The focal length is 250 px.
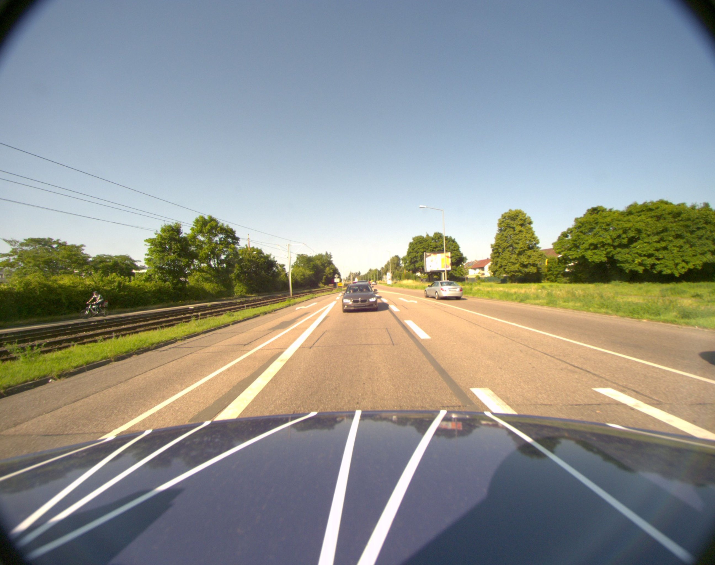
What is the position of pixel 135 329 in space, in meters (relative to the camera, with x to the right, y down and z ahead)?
(-10.36, 2.03, 11.64)

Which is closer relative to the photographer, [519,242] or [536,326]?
[536,326]

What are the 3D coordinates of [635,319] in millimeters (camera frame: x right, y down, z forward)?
(9105, 1108, 8270)

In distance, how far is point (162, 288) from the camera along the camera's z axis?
86.5 ft

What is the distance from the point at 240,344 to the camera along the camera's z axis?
760cm

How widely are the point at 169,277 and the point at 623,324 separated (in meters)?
35.6

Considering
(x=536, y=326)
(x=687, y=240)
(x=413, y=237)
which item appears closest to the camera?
(x=536, y=326)

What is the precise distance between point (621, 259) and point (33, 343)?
4833 cm

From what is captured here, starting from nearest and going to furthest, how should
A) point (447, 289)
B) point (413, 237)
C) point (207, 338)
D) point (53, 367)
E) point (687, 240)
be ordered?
point (53, 367) < point (207, 338) < point (447, 289) < point (687, 240) < point (413, 237)

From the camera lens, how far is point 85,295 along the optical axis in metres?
19.3

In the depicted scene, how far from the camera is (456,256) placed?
68.5 meters

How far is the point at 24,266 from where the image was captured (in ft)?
171

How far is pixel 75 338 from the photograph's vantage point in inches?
408

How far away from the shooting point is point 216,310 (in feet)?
66.7

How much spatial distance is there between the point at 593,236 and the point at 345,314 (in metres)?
37.2

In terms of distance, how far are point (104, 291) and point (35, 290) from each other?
4.10 m

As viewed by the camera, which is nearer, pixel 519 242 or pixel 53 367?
pixel 53 367

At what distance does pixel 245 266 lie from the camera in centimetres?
4265

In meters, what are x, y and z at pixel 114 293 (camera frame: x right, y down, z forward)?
(-21.23, 0.68, 21.84)

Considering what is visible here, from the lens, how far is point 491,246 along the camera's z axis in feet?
165

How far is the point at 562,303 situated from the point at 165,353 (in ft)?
55.8

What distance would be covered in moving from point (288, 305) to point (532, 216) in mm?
51450
